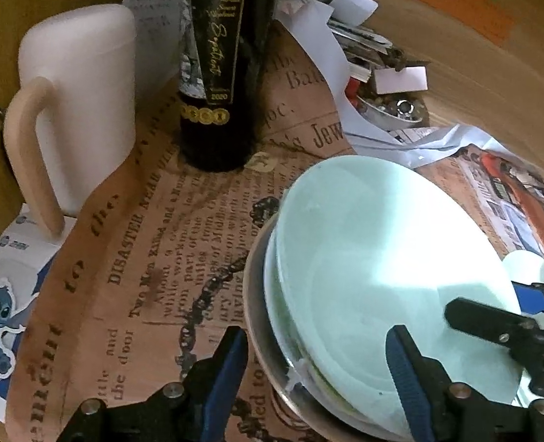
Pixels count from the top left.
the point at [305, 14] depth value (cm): 22.6
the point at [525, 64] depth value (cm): 30.2
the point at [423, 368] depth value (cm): 7.6
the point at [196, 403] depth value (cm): 7.0
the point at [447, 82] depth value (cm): 37.0
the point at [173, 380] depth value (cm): 13.1
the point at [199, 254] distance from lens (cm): 19.0
